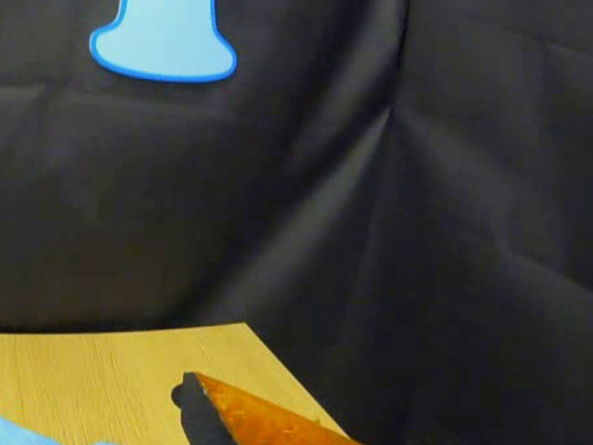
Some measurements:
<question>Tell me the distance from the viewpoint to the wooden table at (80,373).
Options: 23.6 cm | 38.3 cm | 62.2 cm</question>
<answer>38.3 cm</answer>
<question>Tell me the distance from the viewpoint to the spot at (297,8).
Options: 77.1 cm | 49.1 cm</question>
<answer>49.1 cm</answer>
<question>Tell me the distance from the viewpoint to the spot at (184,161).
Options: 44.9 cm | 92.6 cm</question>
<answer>44.9 cm</answer>
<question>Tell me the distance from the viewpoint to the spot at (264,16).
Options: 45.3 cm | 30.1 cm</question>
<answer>45.3 cm</answer>
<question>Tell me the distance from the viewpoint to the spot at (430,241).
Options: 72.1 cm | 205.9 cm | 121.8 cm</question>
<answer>72.1 cm</answer>
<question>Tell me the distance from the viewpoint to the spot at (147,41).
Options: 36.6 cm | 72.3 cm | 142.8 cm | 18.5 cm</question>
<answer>36.6 cm</answer>
